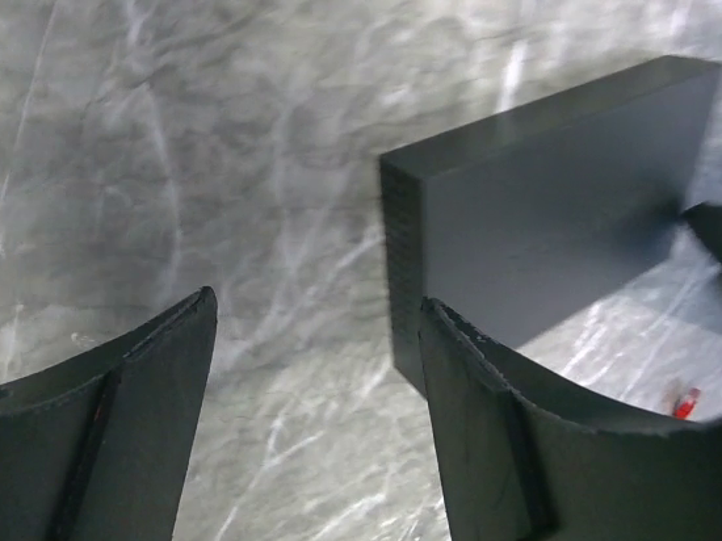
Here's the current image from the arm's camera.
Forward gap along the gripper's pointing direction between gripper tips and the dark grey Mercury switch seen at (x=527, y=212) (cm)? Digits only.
4.7

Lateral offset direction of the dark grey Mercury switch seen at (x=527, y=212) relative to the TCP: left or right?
right

